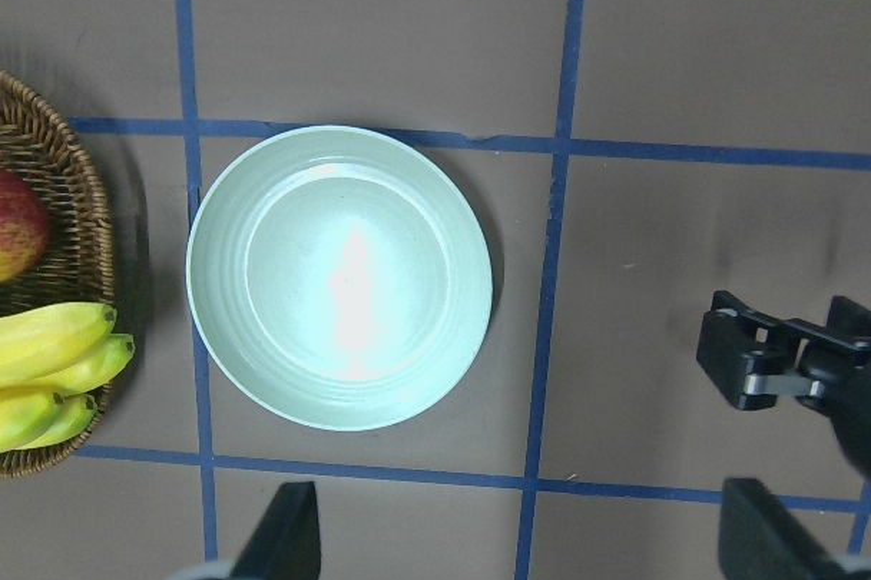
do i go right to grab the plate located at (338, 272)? no
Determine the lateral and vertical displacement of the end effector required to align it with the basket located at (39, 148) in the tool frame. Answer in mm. left: 295, then up: 98
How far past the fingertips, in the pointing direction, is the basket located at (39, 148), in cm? 29.0
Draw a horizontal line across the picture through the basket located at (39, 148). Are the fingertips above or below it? below
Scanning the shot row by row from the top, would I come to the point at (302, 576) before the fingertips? no
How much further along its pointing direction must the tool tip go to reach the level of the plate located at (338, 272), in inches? 11.5
